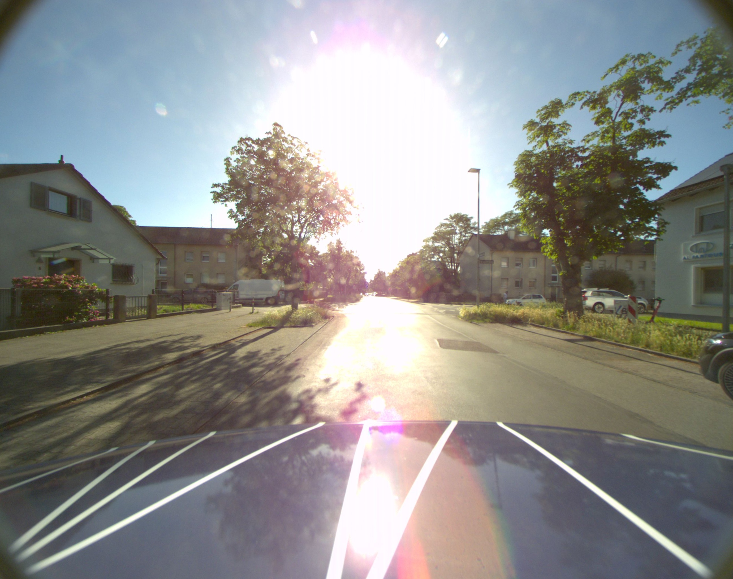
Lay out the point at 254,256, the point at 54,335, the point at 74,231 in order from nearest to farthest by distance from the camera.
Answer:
the point at 54,335 → the point at 74,231 → the point at 254,256

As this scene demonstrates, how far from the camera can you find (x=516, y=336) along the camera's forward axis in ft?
32.0

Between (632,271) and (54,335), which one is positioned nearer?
(54,335)

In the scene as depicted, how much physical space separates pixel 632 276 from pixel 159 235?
213 feet

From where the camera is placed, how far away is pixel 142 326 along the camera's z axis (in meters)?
9.64

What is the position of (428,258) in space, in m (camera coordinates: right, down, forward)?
(12.38, -6.81, 52.42)

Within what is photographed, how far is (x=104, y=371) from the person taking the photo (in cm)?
491

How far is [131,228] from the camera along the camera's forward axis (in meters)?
12.7

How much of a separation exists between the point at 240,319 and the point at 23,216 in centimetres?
784

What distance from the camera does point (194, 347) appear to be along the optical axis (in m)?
6.96

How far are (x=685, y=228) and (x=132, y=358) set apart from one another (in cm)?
2234

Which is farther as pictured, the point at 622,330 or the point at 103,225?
the point at 103,225

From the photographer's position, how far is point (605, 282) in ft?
102

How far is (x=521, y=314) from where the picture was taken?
12.0 metres

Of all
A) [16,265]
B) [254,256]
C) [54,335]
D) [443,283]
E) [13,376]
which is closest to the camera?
[13,376]

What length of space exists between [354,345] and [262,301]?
1971 cm

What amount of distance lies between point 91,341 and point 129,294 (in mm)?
7118

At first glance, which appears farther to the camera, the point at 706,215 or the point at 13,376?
the point at 706,215

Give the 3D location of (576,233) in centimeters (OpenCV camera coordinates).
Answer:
(744, -208, 920)

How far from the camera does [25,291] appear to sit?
26.0ft

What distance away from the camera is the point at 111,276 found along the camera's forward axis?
12.0 metres

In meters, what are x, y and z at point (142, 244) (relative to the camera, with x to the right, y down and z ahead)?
(-11.86, -2.52, 13.53)

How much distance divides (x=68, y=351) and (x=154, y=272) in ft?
31.9
